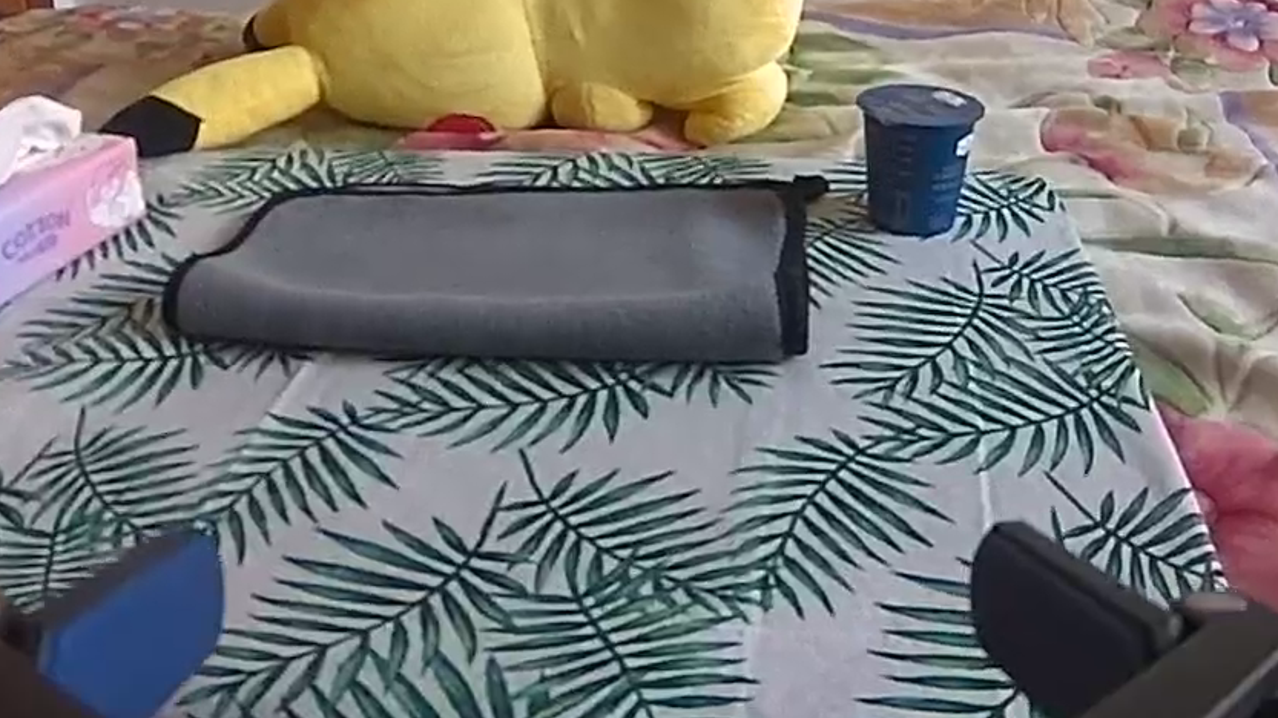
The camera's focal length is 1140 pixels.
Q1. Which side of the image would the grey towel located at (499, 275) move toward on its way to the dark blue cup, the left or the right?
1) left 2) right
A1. 2

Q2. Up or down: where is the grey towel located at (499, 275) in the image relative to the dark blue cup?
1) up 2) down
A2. 2

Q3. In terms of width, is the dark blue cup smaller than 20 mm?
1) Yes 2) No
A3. 2

